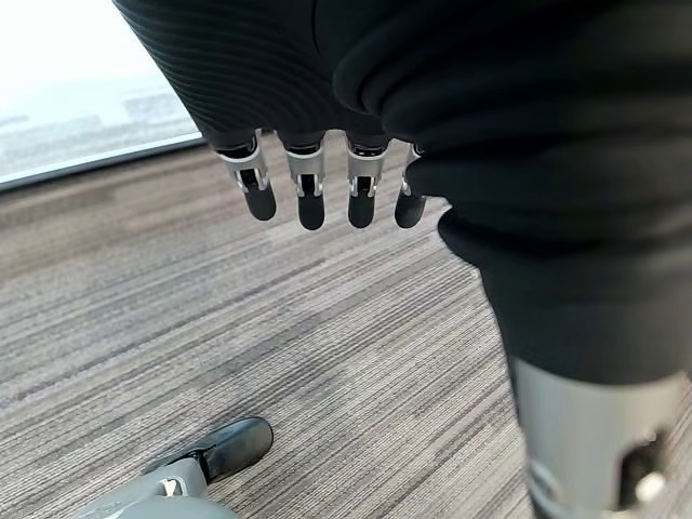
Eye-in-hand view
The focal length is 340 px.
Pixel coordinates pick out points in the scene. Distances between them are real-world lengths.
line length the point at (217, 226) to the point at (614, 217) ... 625 millimetres
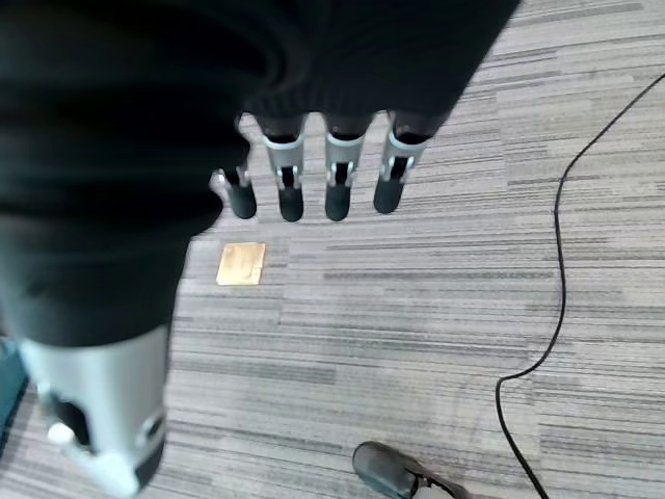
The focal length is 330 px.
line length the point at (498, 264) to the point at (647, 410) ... 293 millimetres
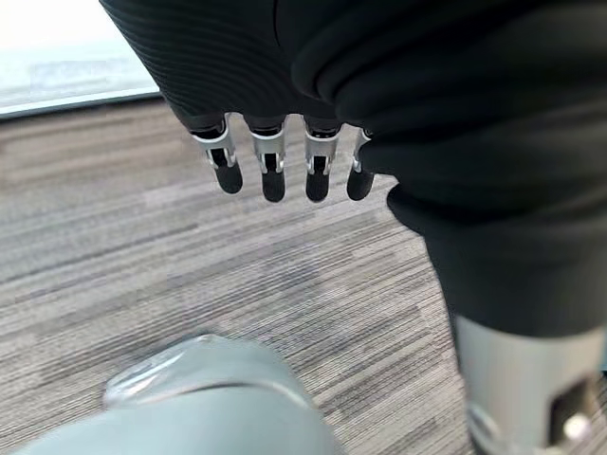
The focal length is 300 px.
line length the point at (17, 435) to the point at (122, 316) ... 199 millimetres
